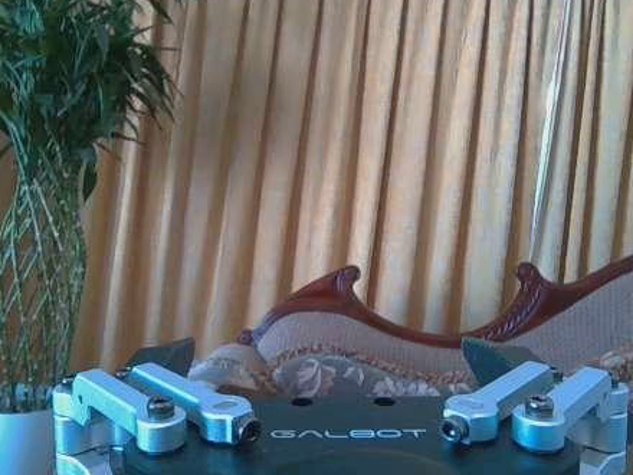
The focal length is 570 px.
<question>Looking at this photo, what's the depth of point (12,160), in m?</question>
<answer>2.41</answer>
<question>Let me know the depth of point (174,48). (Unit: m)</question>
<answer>2.43</answer>
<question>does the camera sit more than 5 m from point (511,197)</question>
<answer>no</answer>
